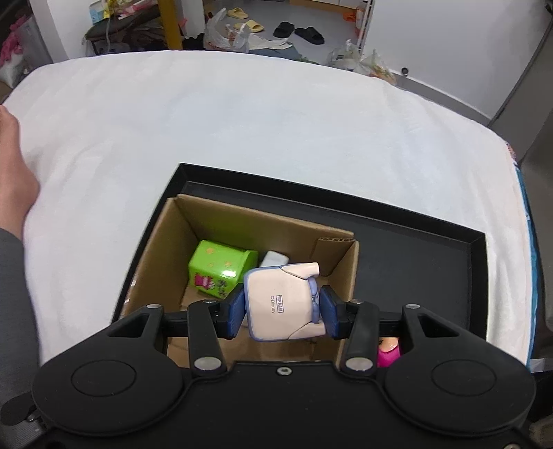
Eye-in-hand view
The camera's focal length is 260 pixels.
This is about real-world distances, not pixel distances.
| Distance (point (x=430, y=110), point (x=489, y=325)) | 0.412 metres |
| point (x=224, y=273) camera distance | 0.209 metres |
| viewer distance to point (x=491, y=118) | 1.105 metres |
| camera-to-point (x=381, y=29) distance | 0.961 metres |
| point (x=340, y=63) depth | 1.112 metres |
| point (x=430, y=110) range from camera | 0.425 metres |
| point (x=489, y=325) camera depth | 0.247 metres |
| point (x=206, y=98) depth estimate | 0.408 metres |
